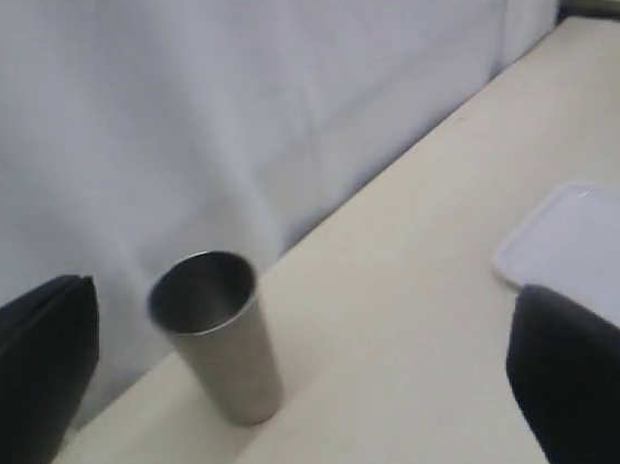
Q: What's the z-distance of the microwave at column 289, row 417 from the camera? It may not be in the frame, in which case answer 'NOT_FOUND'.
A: NOT_FOUND
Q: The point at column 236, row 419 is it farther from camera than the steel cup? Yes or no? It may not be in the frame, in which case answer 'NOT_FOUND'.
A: yes
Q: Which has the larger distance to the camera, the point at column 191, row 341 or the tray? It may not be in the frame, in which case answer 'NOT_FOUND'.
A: The tray.
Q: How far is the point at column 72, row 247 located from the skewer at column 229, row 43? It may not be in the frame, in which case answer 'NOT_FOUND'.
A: NOT_FOUND
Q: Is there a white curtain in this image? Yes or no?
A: yes
